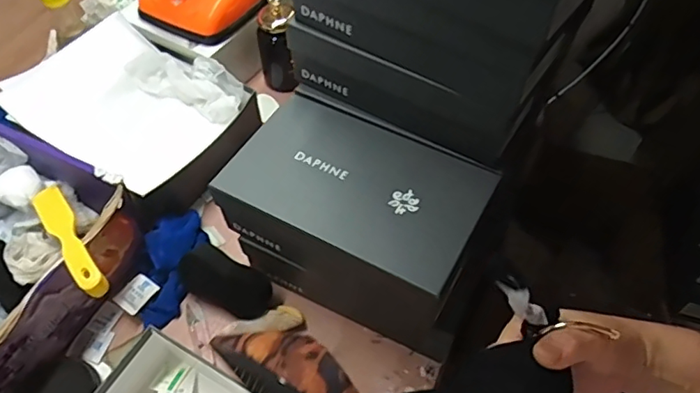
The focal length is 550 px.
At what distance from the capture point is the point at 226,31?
0.951 meters

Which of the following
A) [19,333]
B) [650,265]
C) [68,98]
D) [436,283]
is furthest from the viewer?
[650,265]

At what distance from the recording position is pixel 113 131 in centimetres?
88.8

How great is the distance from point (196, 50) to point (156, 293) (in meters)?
0.407

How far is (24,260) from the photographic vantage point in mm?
675

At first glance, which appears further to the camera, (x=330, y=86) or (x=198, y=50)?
(x=198, y=50)

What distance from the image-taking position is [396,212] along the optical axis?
24.38 inches

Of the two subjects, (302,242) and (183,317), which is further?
(183,317)

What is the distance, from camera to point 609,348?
1.213ft

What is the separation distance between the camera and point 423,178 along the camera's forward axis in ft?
2.087

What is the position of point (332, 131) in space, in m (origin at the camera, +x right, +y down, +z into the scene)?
(-0.022, -0.082, 0.692)

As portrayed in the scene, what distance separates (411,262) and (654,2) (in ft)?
2.227

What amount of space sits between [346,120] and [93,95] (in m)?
0.452

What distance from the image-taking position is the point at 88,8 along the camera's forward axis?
1008mm

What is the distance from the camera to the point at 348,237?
0.597 meters

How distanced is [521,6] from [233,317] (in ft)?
1.729

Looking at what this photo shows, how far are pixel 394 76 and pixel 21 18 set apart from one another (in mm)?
865

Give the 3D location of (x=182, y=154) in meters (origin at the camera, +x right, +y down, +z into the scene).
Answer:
(-0.270, -0.068, 0.881)

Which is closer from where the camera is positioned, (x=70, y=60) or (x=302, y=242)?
(x=302, y=242)

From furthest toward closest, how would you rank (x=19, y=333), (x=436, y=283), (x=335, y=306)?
(x=335, y=306)
(x=19, y=333)
(x=436, y=283)

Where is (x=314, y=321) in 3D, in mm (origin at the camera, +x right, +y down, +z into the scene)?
(-48, 171, 747)

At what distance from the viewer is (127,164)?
87.3 centimetres

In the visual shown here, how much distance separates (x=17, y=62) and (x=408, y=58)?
822mm
